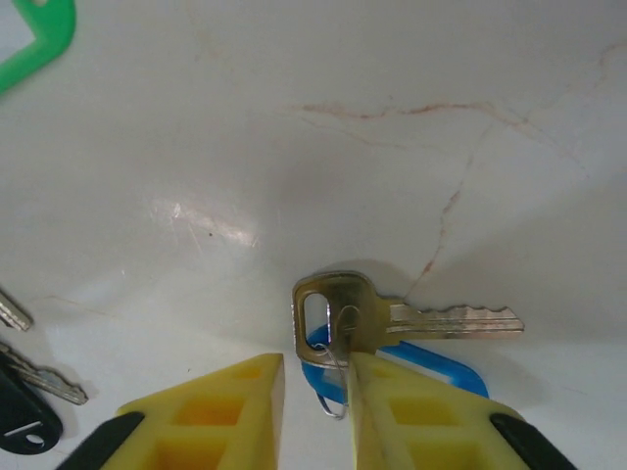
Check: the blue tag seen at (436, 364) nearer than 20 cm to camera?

Yes.

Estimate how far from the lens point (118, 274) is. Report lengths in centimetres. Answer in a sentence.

The estimated depth of point (118, 274) from the camera is 10.2 cm.

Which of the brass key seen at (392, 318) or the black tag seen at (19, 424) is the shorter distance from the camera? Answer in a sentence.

Checking the brass key seen at (392, 318) against the black tag seen at (19, 424), the one with less depth is the brass key.

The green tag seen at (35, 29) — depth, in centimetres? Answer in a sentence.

From the lens, the green tag seen at (35, 29) is about 7.9 cm away.

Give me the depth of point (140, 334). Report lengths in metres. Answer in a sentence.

Point (140, 334) lies at roughly 0.108 m from the camera.

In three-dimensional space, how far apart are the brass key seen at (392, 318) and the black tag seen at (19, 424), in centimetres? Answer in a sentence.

In the real scene, the brass key seen at (392, 318) and the black tag seen at (19, 424) are separated by 12.7 cm, point to point.

